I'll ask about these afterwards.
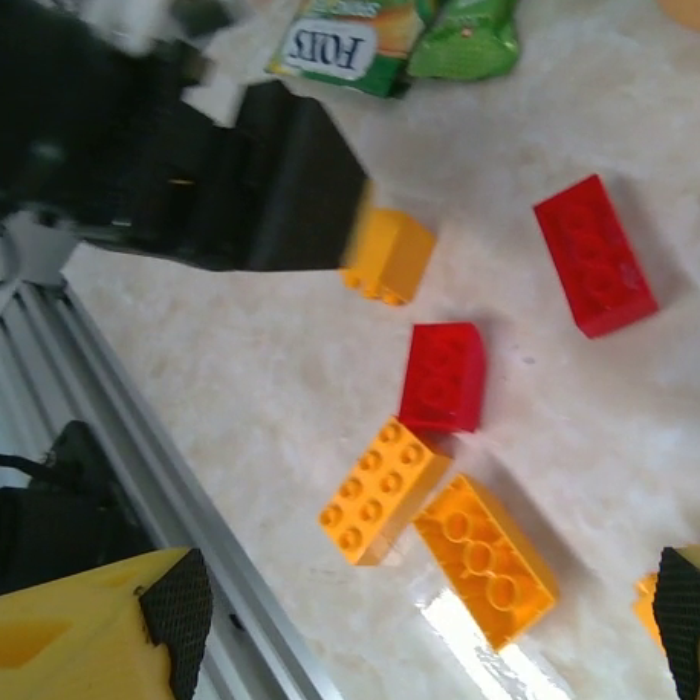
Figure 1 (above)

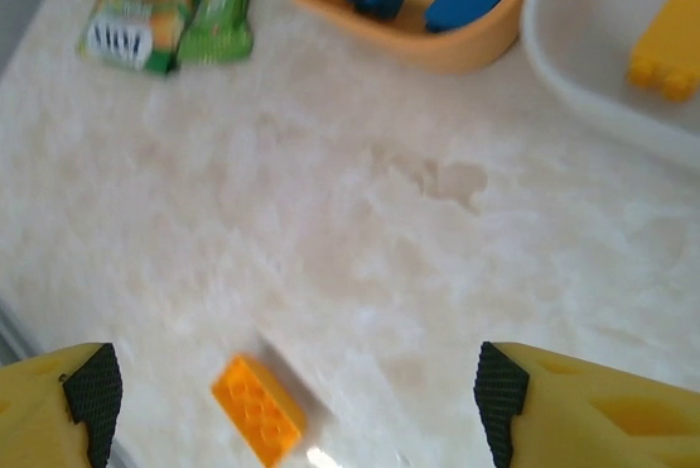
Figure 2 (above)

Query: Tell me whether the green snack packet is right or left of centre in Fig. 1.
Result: right
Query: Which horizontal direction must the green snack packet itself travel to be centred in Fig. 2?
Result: right
